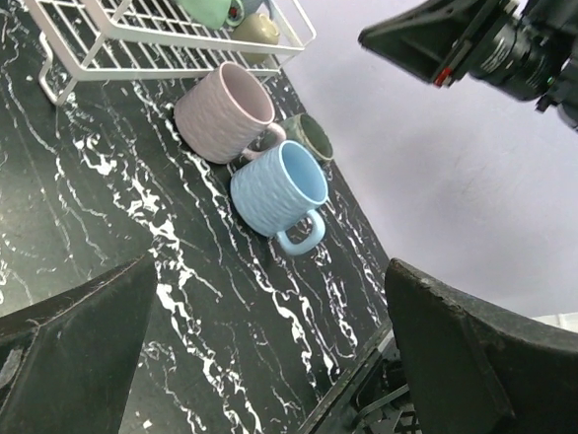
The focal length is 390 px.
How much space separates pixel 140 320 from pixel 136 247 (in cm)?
23.3

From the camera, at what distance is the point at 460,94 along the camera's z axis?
27.96 inches

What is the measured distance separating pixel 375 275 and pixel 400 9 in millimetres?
508

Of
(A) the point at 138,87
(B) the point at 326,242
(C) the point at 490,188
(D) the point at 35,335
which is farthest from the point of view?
(C) the point at 490,188

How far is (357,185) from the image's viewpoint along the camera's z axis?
0.824 meters

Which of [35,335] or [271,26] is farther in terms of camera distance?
[271,26]

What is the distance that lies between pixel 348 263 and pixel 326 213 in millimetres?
93

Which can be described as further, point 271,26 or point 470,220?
point 470,220

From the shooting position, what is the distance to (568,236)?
65.9cm

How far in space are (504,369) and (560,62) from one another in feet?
1.485

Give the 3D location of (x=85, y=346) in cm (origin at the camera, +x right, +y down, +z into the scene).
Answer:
(-5.0, 3.2, 9.2)

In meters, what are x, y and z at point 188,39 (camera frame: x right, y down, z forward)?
(-0.098, -0.172, 0.371)

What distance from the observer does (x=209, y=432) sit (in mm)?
317

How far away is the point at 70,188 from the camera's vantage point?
322mm

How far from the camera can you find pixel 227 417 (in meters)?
0.336

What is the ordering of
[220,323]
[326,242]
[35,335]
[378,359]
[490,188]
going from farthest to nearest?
[490,188] → [326,242] → [378,359] → [220,323] → [35,335]

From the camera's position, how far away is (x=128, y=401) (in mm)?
278

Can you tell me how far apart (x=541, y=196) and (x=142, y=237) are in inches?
25.60

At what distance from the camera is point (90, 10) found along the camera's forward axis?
11.39 inches

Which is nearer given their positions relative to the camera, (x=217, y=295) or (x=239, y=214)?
(x=217, y=295)

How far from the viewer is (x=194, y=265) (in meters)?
0.388

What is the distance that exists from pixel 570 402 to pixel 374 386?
0.501 metres

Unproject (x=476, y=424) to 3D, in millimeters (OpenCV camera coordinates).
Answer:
(40, 44, 82)
